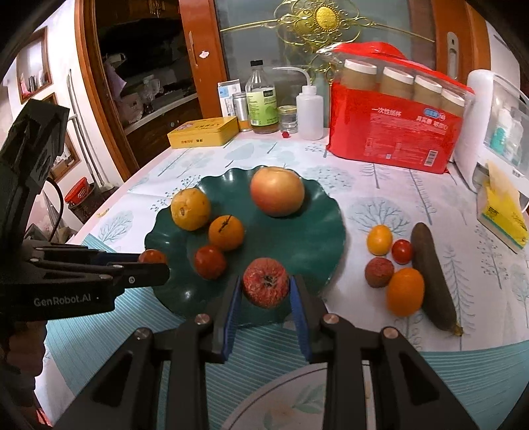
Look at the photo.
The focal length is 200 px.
Q1. What's the camera depth reading for the pink apple?
A) 223 millimetres
B) 123 millimetres
A1. A

Q2. What's the camera depth reading for the wrinkled red fruit seen at (265, 282)?
A) 163 millimetres
B) 115 millimetres
A2. B

Q3. What's the camera depth reading for the yellow tin?
A) 3016 millimetres
B) 1600 millimetres
C) 450 millimetres
D) 849 millimetres
A3. C

Q4. What's the camera depth reading for the dark green scalloped plate?
A) 326 millimetres
B) 232 millimetres
A4. B

Q5. What's the camera depth reading for the yellow pear-like fruit seen at (190, 208)?
A) 358 millimetres
B) 233 millimetres
C) 151 millimetres
A5. B

Q6. What's the camera depth reading for the red pack?
A) 278 millimetres
B) 511 millimetres
C) 152 millimetres
A6. A

Q7. How much distance separates the camera from the small red tomato seen at (402, 251)?
A) 185 millimetres
B) 406 millimetres
A7. A

Q8. Taking depth into account, what's the distance between the yellow tin seen at (203, 132) and the yellow tomato seen at (379, 239)?
A) 311 millimetres
B) 453 millimetres
C) 660 millimetres
D) 213 millimetres
A8. B

